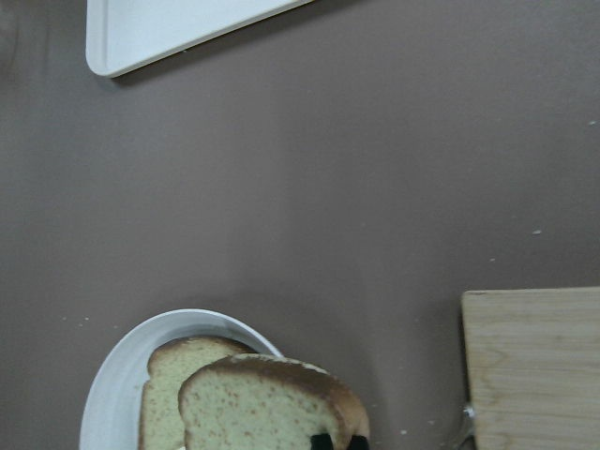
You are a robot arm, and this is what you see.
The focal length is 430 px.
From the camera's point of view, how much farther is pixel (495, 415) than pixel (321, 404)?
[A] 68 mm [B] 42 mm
[A]

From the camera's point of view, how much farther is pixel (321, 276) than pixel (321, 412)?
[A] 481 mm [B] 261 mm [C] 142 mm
[C]

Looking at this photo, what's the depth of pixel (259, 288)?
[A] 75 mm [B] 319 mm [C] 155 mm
[B]

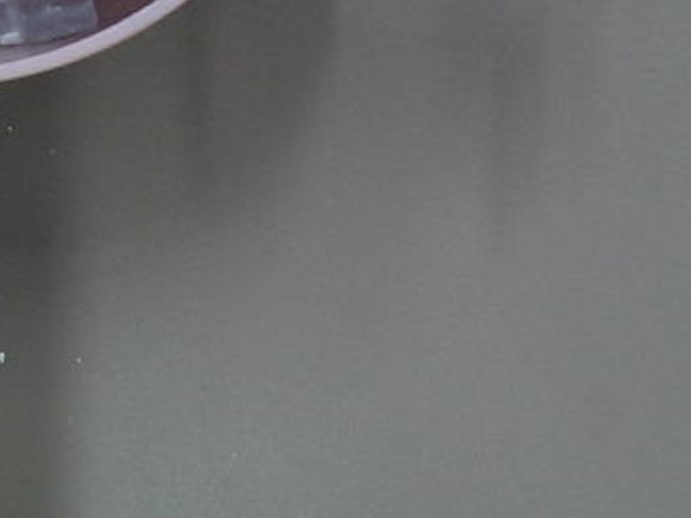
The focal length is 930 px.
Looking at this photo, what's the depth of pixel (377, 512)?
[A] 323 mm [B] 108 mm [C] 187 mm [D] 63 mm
[A]

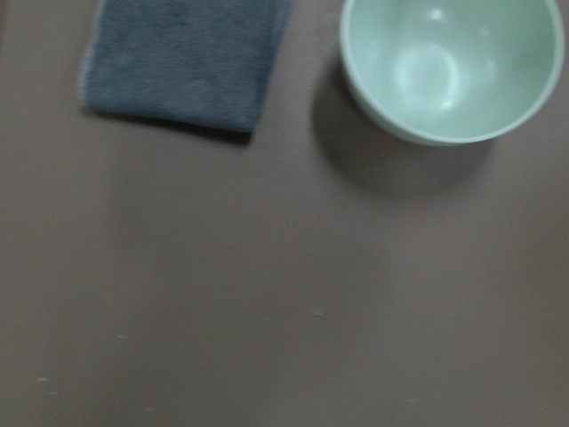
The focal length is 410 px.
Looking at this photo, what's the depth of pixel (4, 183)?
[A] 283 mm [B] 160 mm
[A]

